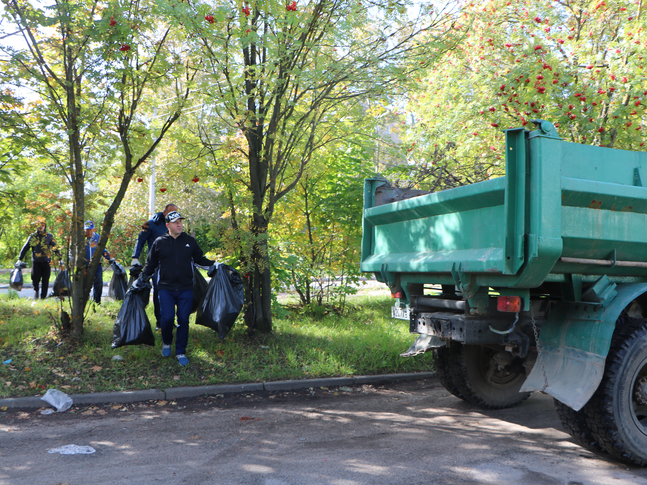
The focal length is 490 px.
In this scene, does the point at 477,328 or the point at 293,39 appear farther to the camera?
the point at 293,39

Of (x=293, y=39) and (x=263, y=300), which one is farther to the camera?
(x=263, y=300)

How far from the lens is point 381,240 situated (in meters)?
4.86

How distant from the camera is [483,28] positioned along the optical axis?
8.60m

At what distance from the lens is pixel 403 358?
21.3ft

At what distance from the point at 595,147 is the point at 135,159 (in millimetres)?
5474

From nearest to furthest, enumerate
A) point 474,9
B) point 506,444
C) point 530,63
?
point 506,444 → point 530,63 → point 474,9

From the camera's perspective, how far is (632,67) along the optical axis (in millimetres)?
6389

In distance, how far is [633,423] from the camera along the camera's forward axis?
11.4ft

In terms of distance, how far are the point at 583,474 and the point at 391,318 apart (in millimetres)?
5825

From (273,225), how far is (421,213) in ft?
14.2

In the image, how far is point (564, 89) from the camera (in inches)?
268

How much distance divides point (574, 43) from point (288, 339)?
6261 mm

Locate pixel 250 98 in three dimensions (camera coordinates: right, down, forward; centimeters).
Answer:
(-97, -191, 650)

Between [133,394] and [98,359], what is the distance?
0.96 metres

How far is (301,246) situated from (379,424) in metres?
5.01

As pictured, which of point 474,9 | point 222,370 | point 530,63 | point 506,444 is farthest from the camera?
point 474,9

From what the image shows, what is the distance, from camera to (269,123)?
21.8ft

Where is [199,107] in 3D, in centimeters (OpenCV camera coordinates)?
(-176, -191, 699)

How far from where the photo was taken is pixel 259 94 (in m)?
6.17

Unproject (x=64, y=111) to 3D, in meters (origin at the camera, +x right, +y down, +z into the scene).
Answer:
(-3.15, -1.60, 6.01)

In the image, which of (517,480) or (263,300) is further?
(263,300)

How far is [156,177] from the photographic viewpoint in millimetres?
10912
